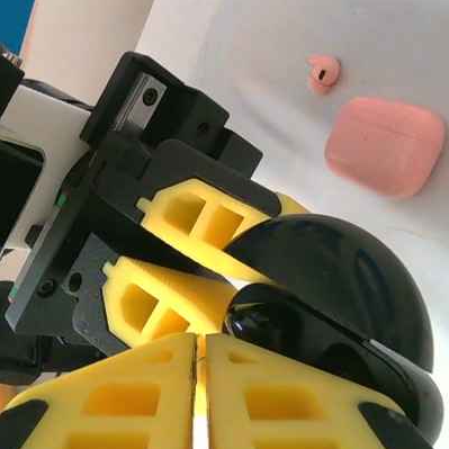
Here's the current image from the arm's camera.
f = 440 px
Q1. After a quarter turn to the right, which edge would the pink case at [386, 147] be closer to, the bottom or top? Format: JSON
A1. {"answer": "bottom"}

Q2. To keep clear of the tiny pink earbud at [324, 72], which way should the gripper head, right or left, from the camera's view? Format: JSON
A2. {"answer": "left"}

